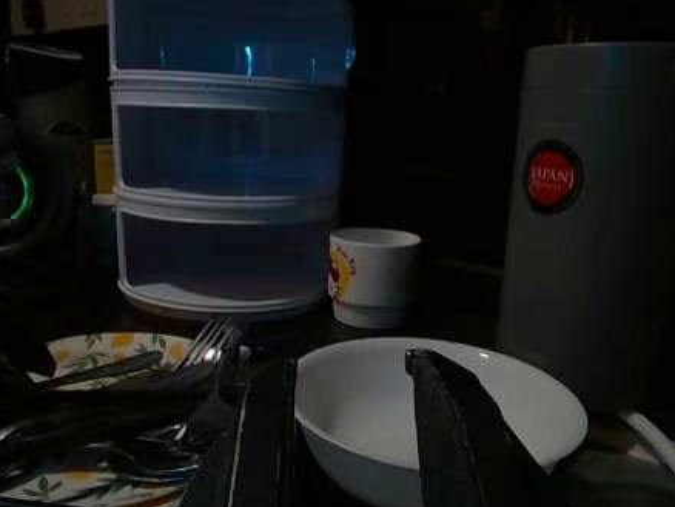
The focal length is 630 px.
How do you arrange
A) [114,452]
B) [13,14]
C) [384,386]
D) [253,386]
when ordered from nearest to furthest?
[253,386]
[114,452]
[384,386]
[13,14]

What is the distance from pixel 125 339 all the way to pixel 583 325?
0.312m

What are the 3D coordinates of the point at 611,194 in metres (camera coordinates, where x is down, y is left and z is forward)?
(-0.037, -0.171, 0.394)

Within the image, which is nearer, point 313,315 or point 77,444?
point 77,444

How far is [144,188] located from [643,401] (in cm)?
43.6

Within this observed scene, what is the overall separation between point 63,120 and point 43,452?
56.8cm

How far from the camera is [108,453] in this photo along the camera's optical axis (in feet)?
0.946

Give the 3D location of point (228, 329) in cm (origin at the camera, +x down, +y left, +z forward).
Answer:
(5.0, 7.3, 40.7)

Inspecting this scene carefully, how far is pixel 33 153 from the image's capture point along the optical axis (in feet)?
1.965

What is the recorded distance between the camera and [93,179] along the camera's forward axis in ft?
2.346

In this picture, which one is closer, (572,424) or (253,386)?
(253,386)

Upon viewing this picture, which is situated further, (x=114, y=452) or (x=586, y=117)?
(x=586, y=117)

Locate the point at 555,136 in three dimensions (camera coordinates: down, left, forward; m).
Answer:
(-0.075, -0.139, 0.402)

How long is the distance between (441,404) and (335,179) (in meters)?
0.520

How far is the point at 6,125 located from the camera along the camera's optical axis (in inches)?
11.54

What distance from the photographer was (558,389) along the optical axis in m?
0.344

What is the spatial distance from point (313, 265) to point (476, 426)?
51.8 cm

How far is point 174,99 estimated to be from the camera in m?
0.510

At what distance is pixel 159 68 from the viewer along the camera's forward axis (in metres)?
0.534

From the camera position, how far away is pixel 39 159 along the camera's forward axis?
1.972 feet

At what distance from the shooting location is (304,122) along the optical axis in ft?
1.842

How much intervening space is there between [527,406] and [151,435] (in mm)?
208

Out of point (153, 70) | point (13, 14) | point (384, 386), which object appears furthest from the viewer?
point (13, 14)
